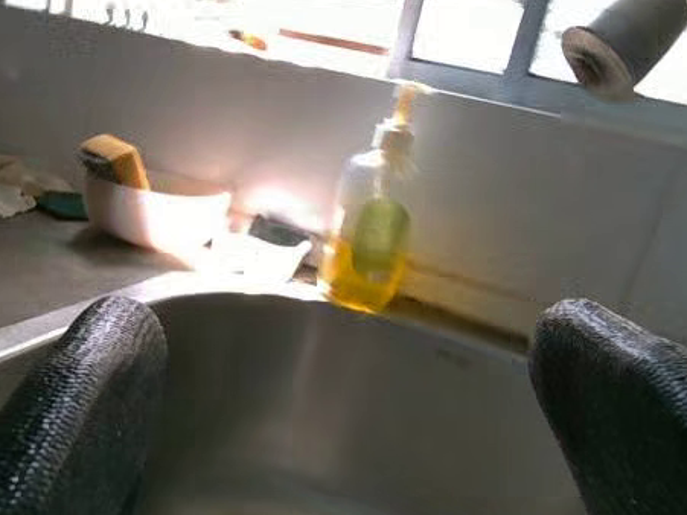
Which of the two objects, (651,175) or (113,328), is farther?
(651,175)

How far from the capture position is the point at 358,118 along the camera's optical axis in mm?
554

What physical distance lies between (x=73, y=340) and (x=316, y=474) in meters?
0.478

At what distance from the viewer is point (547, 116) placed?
51.1 centimetres

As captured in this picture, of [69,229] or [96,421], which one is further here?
[69,229]

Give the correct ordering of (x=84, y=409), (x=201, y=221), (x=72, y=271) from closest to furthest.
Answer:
(x=84, y=409) → (x=72, y=271) → (x=201, y=221)

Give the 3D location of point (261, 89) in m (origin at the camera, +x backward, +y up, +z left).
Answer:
(-0.580, 0.158, 0.078)

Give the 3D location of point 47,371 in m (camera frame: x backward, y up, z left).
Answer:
(-0.069, -0.013, 0.034)

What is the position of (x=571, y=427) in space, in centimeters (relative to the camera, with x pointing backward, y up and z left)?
(-9.4, -2.5, -3.4)

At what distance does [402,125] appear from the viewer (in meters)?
0.493

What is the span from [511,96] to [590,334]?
51.2cm

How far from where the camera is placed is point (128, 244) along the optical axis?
53.0 centimetres

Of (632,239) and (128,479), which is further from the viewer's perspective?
(632,239)

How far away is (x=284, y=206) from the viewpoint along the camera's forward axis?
58.8 cm

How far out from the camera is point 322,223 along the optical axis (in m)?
0.578

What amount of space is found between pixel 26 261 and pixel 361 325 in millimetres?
261

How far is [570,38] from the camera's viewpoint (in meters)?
0.302

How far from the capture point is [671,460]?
0.071 metres

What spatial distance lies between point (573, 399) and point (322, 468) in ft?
1.508

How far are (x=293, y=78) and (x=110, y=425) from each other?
53.1cm

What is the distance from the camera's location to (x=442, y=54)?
2.008ft

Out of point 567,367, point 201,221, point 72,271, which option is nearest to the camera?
point 567,367

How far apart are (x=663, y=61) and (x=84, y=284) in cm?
36.4
